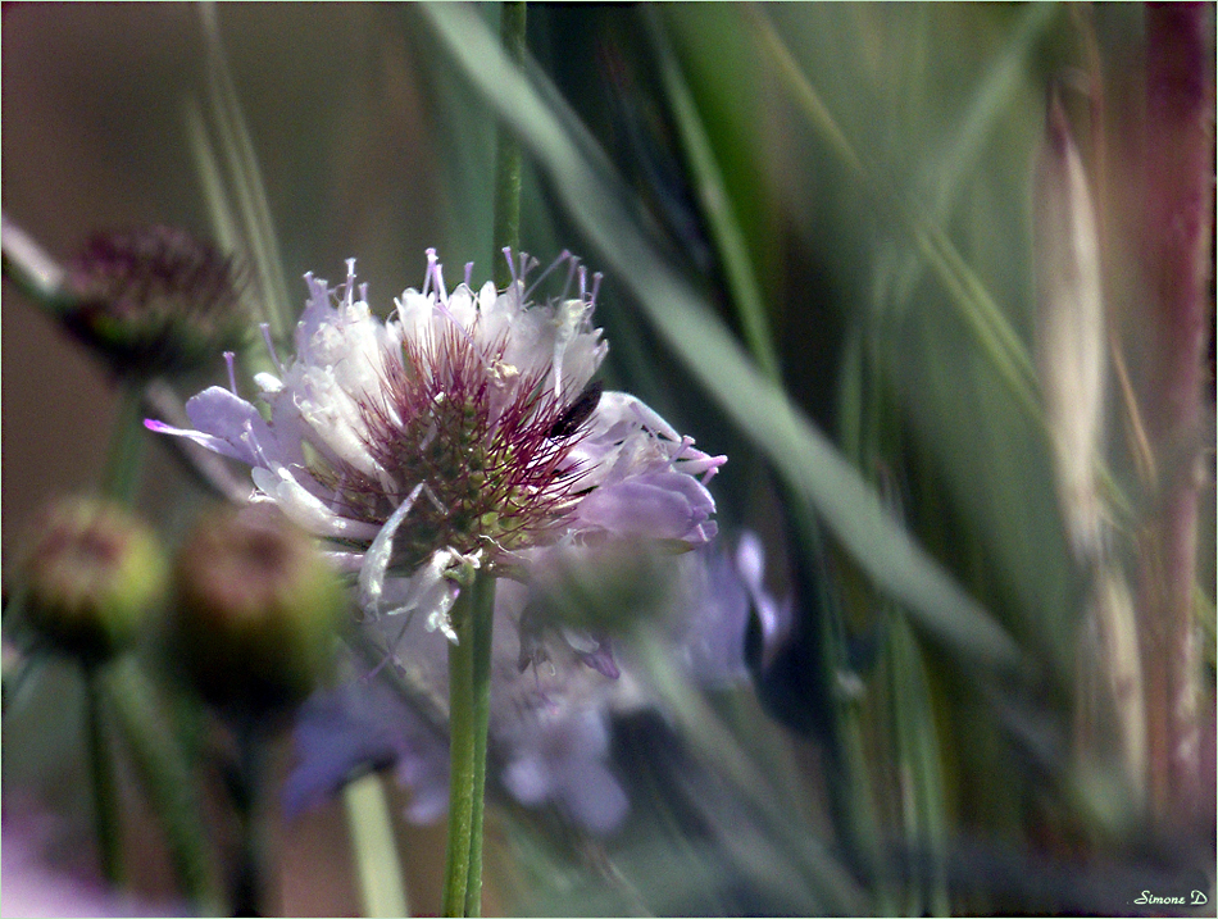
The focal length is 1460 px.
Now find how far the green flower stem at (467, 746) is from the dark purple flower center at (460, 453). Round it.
2 cm
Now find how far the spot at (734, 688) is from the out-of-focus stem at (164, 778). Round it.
4 cm
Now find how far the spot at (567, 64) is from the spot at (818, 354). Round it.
3 cm
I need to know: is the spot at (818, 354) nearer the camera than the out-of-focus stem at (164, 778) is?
no
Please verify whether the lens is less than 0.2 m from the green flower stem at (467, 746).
yes
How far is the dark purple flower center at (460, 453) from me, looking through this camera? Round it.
9 cm
